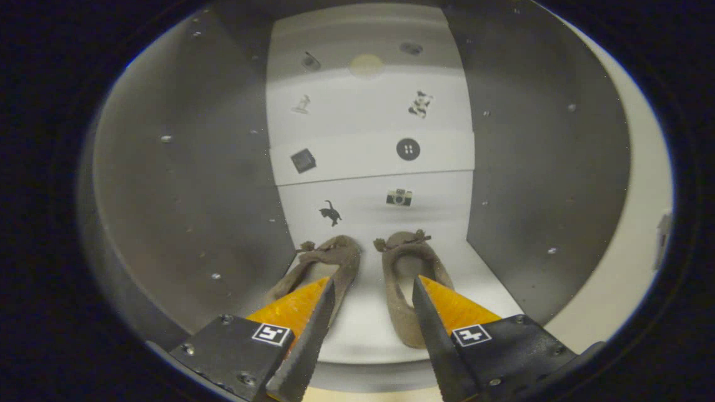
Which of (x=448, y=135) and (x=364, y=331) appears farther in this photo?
(x=448, y=135)

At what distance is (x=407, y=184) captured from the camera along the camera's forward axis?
1.079 ft

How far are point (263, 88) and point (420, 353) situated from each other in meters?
0.492

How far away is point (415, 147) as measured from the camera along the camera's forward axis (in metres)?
0.306

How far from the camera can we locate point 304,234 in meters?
0.370

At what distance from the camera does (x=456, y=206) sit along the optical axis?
0.338 meters

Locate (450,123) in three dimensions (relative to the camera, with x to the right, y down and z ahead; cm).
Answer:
(15.0, -14.9, 29.0)

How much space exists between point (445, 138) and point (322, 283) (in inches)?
11.78

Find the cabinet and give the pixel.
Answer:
(172,180)

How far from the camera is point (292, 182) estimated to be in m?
0.333

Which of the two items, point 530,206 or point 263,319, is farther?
point 530,206

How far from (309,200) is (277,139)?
133 mm

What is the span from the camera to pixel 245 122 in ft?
0.781

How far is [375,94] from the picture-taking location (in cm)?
28.7

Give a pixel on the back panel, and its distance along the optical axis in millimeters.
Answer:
(366,105), 293 millimeters

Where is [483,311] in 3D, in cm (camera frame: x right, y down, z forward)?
(6.8, 7.0, 8.1)

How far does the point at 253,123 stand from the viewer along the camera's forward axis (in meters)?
0.260

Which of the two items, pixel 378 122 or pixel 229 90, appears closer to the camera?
pixel 229 90

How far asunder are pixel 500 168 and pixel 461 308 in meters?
0.236
